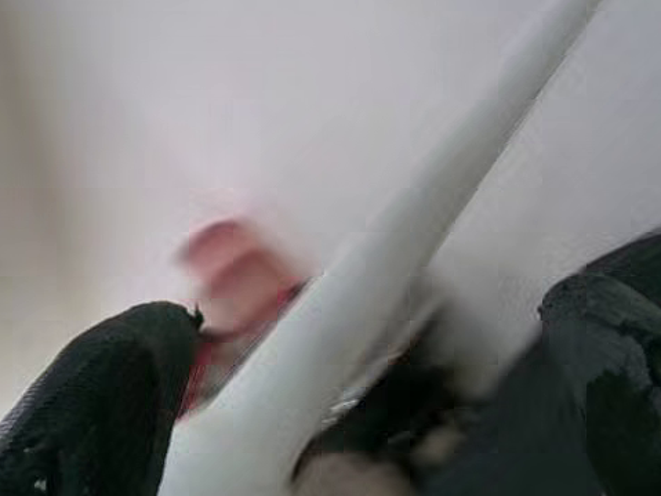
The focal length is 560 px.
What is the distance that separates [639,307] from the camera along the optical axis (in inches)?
3.12

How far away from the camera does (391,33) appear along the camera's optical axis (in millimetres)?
785

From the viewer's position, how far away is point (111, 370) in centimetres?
7.0

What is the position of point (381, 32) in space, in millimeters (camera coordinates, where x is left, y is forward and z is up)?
(-72, 788, 302)

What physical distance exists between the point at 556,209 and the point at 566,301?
30.56 inches

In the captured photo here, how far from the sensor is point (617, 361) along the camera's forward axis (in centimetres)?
7.4

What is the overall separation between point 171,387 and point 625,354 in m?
0.06

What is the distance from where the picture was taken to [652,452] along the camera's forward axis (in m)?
0.07

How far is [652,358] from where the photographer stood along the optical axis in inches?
2.67

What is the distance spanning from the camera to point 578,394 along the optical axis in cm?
8.7

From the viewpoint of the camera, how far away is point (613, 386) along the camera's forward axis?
0.07m

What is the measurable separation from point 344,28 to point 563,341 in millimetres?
783

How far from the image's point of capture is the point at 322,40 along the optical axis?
817 millimetres

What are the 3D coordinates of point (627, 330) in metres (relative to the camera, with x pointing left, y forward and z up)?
(-0.038, 0.073, -0.011)

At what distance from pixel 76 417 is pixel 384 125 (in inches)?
31.47

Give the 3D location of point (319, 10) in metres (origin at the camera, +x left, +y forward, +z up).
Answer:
(0.015, 0.803, 0.340)
